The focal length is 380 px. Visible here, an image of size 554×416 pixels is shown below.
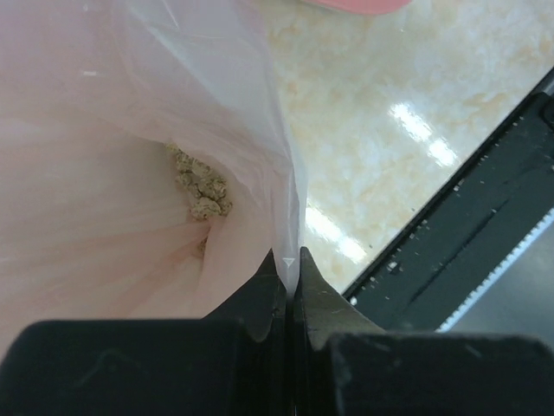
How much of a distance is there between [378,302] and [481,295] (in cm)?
13.6

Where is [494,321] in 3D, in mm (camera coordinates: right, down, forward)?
(285, 148, 477)

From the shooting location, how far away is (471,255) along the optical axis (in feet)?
1.493

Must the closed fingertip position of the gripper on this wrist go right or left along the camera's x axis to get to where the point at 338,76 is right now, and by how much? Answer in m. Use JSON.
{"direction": "right", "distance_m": 0.063}

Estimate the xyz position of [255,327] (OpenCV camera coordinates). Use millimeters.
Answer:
(-4, 23, 73)

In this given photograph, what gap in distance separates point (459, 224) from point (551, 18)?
0.839 feet

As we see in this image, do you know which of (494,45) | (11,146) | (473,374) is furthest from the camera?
(494,45)

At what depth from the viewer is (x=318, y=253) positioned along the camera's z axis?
44.6cm

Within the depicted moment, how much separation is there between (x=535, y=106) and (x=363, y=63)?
21.4cm

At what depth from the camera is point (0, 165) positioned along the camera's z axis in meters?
0.271

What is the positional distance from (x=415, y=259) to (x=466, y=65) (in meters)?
0.233

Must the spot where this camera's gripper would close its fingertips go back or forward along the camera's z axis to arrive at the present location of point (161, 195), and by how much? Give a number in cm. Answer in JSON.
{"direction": "forward", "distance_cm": 17.4}

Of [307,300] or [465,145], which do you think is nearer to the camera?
[307,300]

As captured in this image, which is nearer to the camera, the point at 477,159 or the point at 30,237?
the point at 30,237

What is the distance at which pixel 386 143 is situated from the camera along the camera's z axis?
0.427 meters

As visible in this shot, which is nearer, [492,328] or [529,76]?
[529,76]

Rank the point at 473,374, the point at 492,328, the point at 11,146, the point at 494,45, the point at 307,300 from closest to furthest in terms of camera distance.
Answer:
the point at 473,374
the point at 307,300
the point at 11,146
the point at 494,45
the point at 492,328

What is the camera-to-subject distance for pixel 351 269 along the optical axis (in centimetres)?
45.4

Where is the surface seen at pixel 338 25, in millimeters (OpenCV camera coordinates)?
(66, -196, 397)

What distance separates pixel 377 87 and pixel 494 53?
14.2 centimetres

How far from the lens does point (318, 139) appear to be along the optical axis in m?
0.420

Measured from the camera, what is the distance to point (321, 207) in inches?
17.16

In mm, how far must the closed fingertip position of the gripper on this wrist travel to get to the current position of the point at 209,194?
192

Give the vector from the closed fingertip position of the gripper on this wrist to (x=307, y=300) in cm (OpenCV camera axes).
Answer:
(0.3, 0.3, -5.9)

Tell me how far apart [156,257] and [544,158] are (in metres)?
0.453

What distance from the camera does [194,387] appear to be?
0.098 ft

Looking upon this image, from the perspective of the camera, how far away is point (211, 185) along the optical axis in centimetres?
32.1
